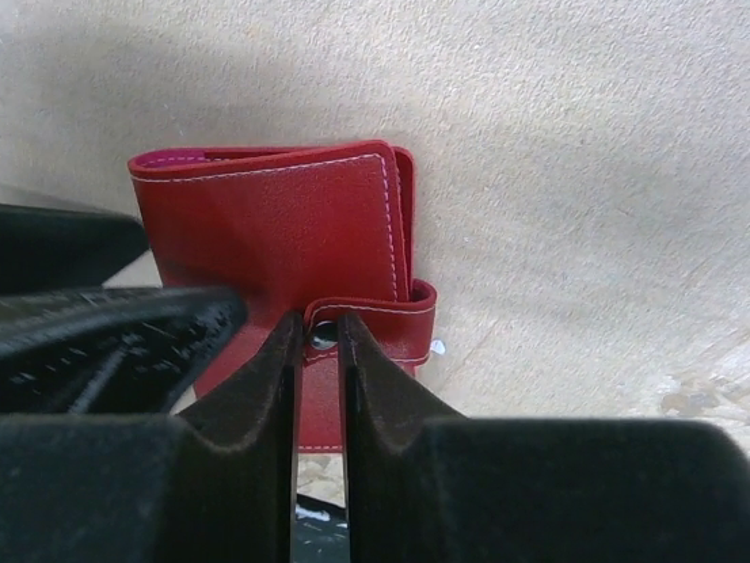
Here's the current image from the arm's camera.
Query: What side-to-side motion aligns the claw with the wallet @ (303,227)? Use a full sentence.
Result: The lateral offset of the wallet @ (303,227) from the gripper fingertips is 0.4 cm to the left.
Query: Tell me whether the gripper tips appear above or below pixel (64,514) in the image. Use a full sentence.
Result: The gripper tips appear above pixel (64,514) in the image.
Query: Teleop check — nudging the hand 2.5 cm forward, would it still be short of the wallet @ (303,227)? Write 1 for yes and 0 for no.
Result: 0
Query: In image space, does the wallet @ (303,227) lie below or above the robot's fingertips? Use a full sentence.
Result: The wallet @ (303,227) appears above the robot's fingertips in the 2D image.
